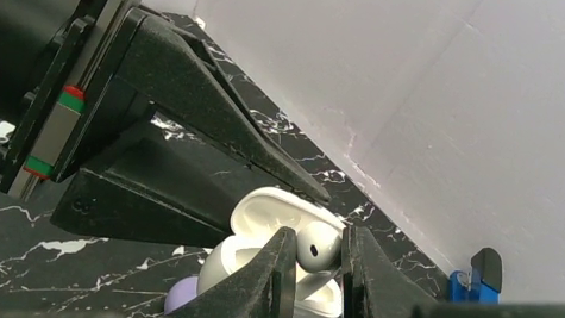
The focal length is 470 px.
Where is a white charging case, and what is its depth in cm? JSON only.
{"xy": [267, 210], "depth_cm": 15.5}
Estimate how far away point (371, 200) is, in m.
0.600
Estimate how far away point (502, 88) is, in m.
0.532
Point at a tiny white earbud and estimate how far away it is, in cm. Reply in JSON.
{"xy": [319, 242], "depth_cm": 14.9}
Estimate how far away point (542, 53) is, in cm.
50.4
